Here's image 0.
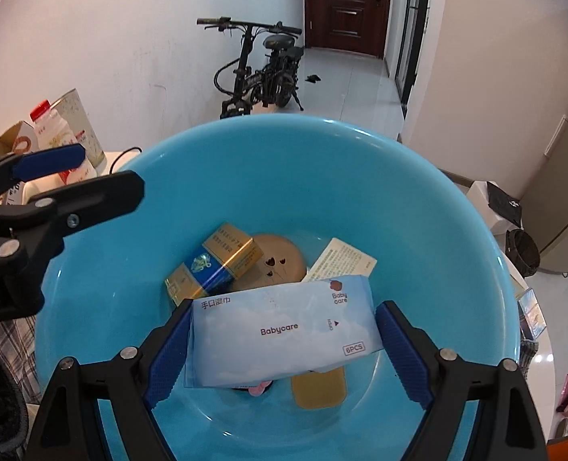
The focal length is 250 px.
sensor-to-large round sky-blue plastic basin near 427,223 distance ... 6.1 inches
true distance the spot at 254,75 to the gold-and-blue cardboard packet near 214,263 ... 51.4 inches
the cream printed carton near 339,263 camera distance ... 7.3 inches
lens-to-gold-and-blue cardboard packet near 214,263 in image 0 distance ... 7.7 inches
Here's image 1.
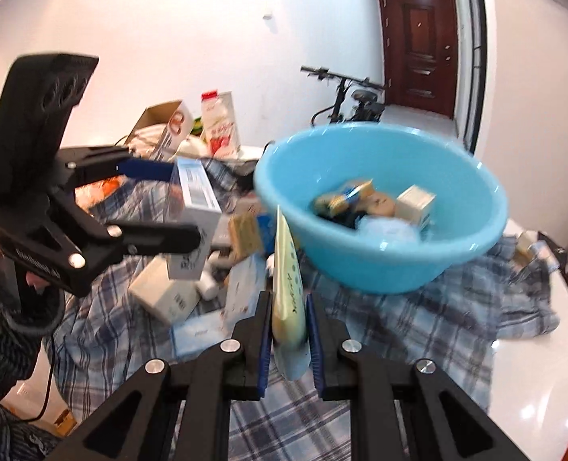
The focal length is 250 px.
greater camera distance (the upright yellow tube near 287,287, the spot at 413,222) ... the spot at 413,222
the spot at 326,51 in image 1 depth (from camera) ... 63.7 inches
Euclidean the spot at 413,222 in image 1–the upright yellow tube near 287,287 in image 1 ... 11.3 inches
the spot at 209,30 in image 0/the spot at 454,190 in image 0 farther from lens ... the spot at 209,30 in image 0
